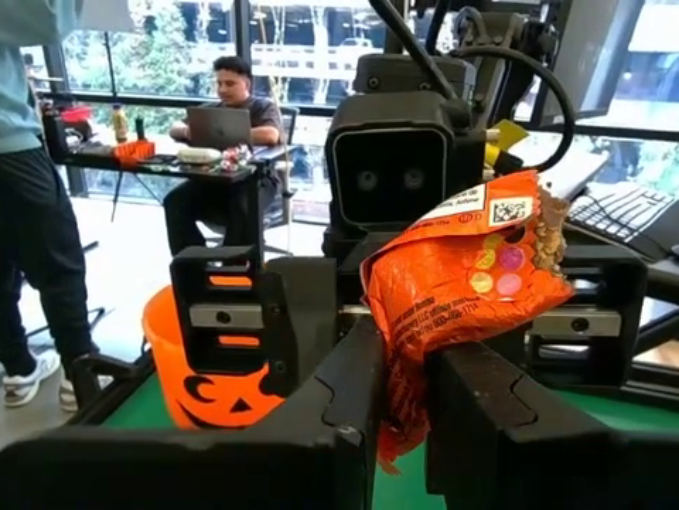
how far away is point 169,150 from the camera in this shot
About 211 centimetres.
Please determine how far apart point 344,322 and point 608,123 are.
Best guess: 331 centimetres.
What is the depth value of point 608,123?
288 centimetres from the camera.
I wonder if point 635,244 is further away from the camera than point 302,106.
no
